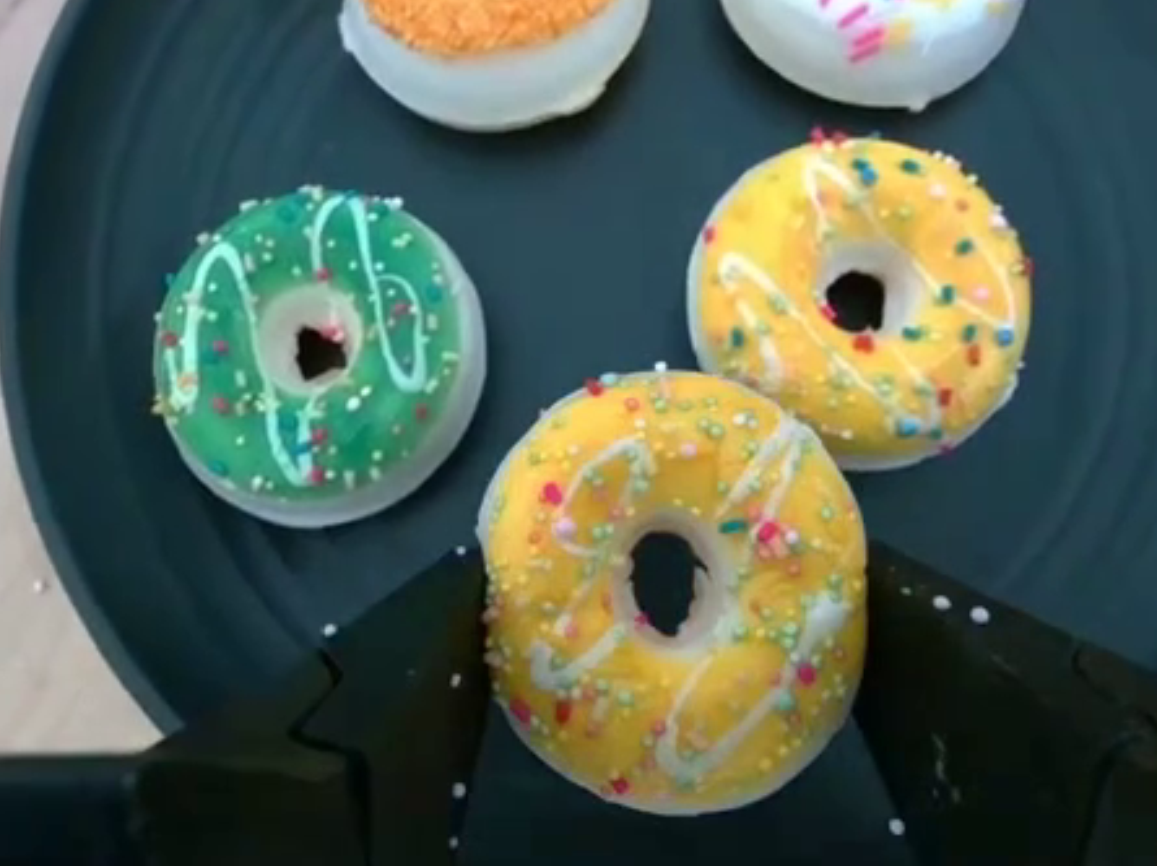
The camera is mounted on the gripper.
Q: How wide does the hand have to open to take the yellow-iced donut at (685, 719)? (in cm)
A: 4.2 centimeters
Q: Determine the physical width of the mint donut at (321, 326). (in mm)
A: 48 millimeters
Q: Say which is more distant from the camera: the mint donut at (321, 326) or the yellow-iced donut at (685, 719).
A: the mint donut
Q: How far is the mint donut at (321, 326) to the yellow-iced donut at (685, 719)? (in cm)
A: 7.6 centimeters
